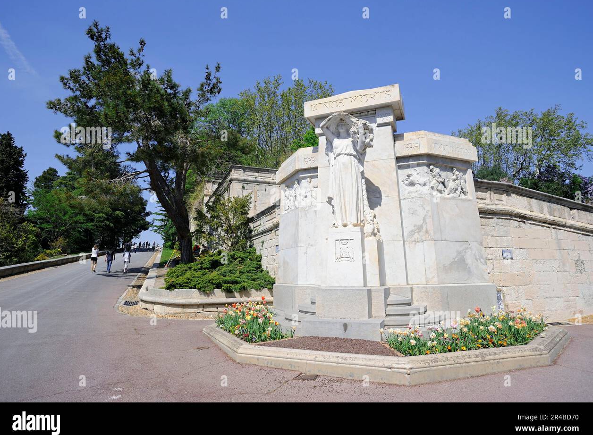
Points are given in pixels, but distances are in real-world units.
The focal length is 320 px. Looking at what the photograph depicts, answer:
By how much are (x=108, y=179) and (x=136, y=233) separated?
50.2 m

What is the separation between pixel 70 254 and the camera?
38177 mm

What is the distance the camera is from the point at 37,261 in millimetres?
21853

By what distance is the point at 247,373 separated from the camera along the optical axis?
4.71m

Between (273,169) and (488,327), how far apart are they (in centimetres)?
1926

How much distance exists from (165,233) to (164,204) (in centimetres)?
3043

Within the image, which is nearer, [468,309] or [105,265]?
[468,309]

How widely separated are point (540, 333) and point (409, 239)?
116 inches

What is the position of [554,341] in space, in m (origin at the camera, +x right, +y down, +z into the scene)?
(4.52, 2.18, 5.57)

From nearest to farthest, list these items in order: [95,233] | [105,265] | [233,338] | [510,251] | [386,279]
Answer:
[233,338], [386,279], [510,251], [105,265], [95,233]

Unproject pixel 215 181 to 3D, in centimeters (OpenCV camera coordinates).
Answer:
(-792, -347, 3086)

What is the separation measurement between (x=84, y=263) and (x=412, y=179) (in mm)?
29807

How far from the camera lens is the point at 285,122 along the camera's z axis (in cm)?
3240

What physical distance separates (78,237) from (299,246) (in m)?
41.9

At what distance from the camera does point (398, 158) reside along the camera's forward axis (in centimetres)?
795

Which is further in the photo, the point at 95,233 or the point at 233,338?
the point at 95,233

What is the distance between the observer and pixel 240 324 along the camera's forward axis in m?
6.60

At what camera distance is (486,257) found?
9478mm

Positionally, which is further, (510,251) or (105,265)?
(105,265)

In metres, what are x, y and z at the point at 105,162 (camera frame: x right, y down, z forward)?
(-10.50, -3.06, 17.47)

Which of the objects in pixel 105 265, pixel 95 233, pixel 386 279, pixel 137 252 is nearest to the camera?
pixel 386 279

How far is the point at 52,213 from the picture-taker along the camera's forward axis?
127ft

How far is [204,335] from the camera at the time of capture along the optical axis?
7598mm
